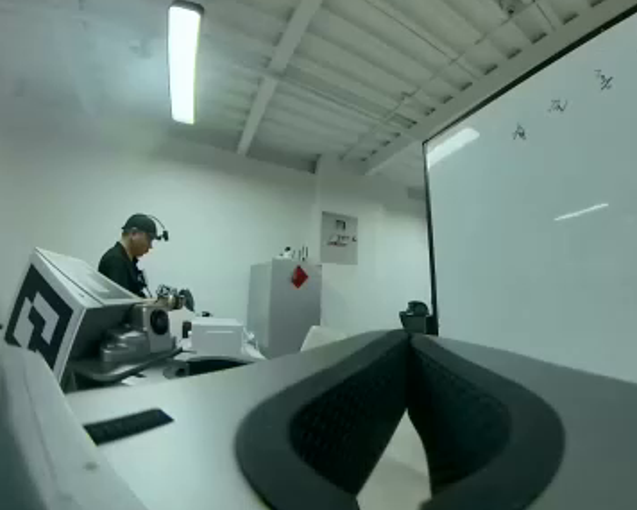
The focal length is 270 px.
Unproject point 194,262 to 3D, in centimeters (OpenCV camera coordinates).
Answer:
(-130.3, 9.8, 295.8)

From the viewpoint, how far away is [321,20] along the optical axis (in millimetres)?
1445

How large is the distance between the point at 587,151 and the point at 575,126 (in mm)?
68

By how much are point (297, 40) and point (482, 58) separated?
1.41m

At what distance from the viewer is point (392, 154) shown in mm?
2809

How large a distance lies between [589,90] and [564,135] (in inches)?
4.61

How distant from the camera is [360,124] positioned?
2574 mm

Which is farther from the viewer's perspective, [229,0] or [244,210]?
[244,210]

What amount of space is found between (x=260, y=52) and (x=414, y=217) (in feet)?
9.29

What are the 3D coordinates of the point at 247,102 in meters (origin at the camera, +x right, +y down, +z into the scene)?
(-0.720, -1.339, 2.330)

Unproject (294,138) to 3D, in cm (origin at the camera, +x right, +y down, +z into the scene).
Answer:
(-32.5, -129.1, 298.1)

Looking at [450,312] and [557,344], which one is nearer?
[557,344]

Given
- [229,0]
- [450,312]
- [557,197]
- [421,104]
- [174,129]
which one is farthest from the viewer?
[174,129]

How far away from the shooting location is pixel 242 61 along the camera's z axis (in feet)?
5.87

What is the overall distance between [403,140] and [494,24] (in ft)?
5.06

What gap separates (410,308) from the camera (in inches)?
115.13

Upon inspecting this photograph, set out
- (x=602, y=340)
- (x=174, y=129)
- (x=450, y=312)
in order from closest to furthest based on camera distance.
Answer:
(x=602, y=340) → (x=450, y=312) → (x=174, y=129)

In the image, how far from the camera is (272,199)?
3235 mm

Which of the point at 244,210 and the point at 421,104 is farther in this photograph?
the point at 244,210

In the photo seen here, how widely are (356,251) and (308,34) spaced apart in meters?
2.41

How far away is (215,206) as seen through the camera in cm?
305.7

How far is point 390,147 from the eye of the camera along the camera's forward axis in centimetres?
283.8

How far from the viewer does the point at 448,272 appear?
2.339ft
